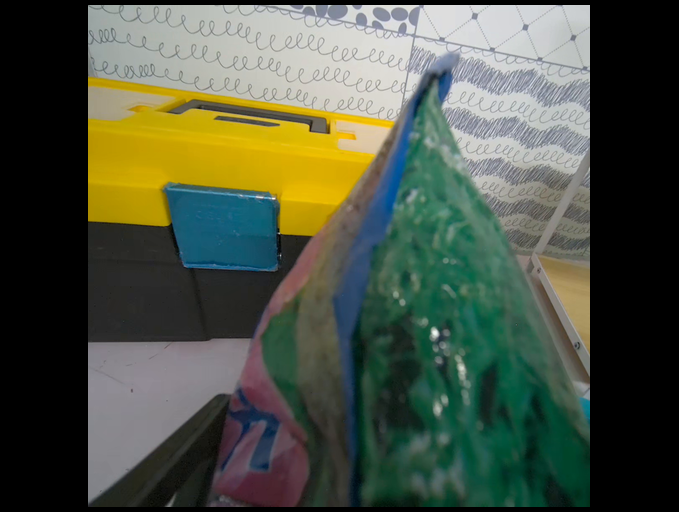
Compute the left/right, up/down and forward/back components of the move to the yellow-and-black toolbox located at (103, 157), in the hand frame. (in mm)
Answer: left: 155 mm, up: 59 mm and forward: 107 mm
